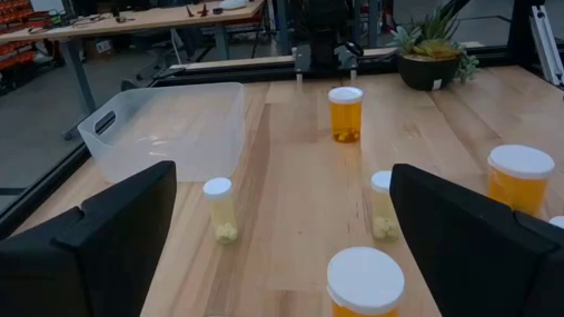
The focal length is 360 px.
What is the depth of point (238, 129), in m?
0.48
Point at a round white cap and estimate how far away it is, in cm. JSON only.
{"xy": [346, 95], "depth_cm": 47.1}
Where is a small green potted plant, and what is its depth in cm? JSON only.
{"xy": [435, 60], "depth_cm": 57.9}
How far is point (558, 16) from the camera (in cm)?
351.8
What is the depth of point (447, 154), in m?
0.44
